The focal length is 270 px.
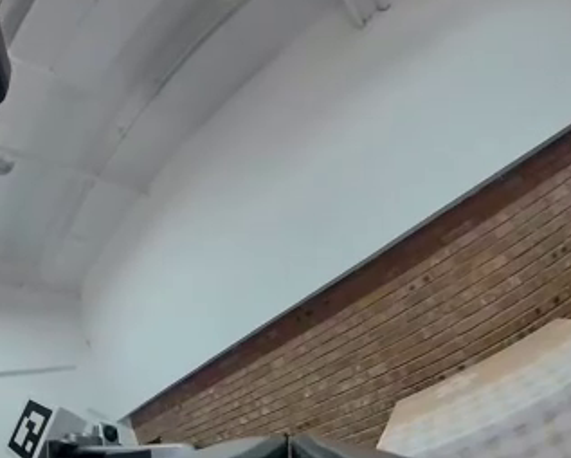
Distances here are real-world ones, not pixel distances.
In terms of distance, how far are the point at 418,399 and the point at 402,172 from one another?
1.09 meters

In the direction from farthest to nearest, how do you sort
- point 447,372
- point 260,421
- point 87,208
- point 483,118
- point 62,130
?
point 87,208
point 62,130
point 260,421
point 483,118
point 447,372

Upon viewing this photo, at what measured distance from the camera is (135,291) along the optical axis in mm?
2249

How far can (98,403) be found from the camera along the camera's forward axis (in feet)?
7.29

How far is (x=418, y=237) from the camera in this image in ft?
4.48

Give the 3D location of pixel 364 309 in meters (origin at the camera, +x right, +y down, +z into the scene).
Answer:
(0.434, 0.422, 1.393)

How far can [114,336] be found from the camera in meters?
2.32

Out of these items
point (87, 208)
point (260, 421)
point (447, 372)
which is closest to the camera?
point (447, 372)

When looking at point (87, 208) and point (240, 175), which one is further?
point (87, 208)

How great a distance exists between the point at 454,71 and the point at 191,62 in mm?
1703

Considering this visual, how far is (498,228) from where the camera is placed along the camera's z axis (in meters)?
1.18

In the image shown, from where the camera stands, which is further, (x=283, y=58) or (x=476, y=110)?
(x=283, y=58)

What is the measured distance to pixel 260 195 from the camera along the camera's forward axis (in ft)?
5.80

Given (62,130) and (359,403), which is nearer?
(359,403)

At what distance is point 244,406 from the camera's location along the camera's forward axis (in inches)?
62.32

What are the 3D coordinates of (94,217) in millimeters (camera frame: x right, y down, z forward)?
(-1894, -203, 2460)

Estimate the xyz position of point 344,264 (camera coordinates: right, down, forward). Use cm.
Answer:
(30.7, 17.5, 138.1)

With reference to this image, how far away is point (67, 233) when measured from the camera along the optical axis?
241.7 cm

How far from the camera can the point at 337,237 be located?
1.44 meters

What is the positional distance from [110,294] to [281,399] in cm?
211.9

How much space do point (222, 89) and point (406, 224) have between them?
5.758 feet

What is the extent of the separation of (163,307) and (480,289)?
7.075 ft

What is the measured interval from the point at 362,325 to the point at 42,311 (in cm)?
350.4
